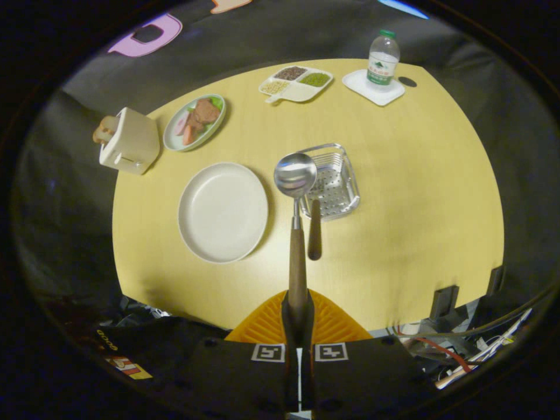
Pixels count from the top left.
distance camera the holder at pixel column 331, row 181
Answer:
12.8 in
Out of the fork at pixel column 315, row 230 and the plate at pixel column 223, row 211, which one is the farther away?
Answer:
the plate
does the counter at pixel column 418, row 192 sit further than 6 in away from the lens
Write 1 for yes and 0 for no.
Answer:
1
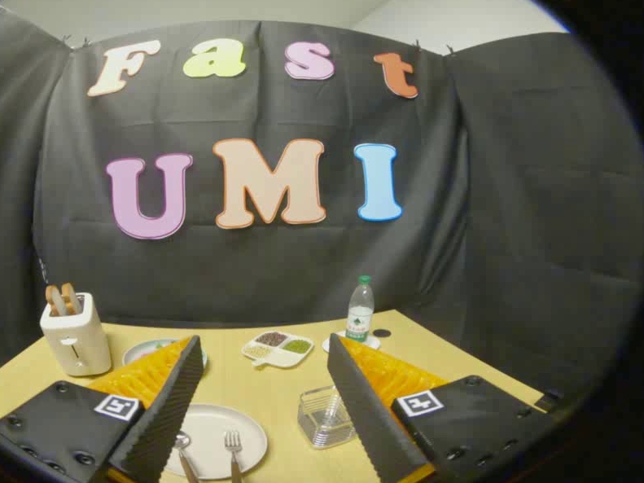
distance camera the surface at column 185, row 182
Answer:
29.2 in
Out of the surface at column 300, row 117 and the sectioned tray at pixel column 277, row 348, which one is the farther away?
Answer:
the surface at column 300, row 117
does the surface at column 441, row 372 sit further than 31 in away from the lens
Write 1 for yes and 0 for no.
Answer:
0
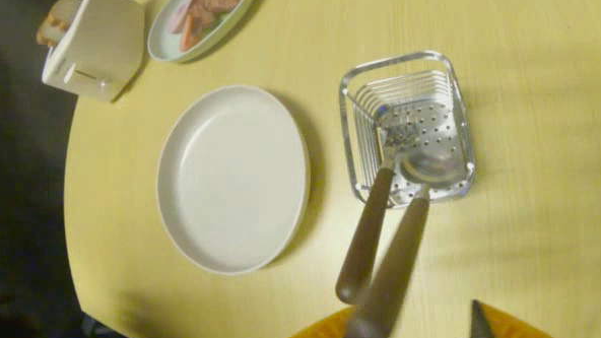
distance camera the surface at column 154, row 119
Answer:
18.8 in
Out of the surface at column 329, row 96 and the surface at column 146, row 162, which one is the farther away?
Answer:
the surface at column 146, row 162
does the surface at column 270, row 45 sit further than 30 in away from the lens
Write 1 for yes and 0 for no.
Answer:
0
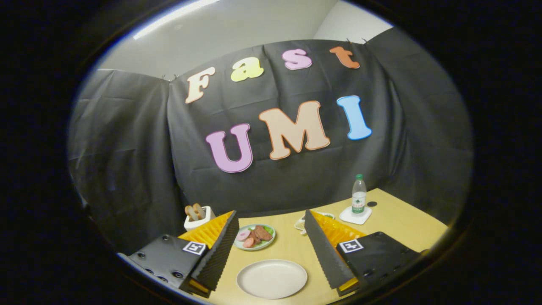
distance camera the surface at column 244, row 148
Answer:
31.9 in
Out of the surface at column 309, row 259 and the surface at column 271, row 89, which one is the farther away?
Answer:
the surface at column 271, row 89
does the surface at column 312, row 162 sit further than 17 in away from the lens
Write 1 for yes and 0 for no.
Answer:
1
